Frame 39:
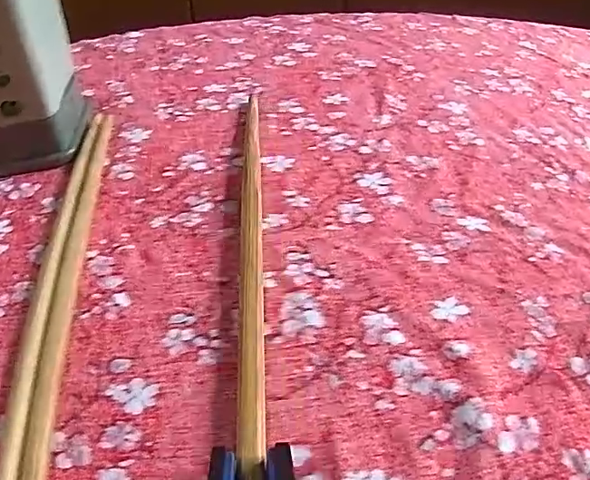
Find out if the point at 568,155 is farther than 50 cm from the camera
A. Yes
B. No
B
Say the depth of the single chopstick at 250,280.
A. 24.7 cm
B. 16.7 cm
B
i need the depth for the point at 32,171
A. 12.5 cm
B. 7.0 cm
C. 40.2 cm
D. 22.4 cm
D
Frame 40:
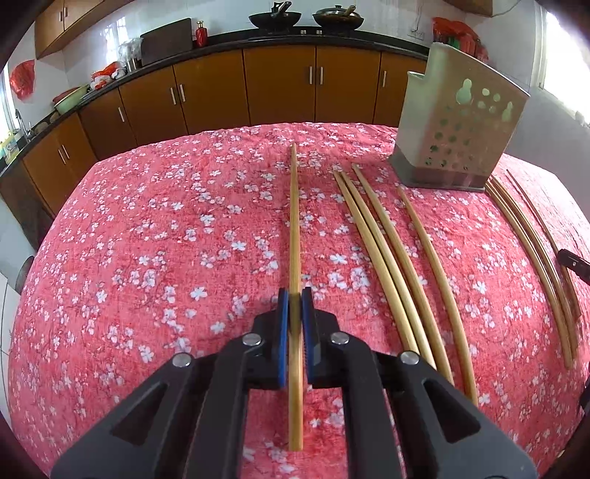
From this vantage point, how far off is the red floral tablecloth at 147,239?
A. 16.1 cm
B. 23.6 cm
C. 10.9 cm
A
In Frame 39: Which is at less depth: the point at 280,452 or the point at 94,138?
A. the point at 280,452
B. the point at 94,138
A
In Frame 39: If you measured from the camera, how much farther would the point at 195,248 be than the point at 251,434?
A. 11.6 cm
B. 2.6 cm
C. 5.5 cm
C
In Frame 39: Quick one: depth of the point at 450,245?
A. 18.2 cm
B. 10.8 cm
A
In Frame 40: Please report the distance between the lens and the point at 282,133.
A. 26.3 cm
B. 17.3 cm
A
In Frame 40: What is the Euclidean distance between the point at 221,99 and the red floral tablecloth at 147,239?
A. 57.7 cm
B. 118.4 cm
B
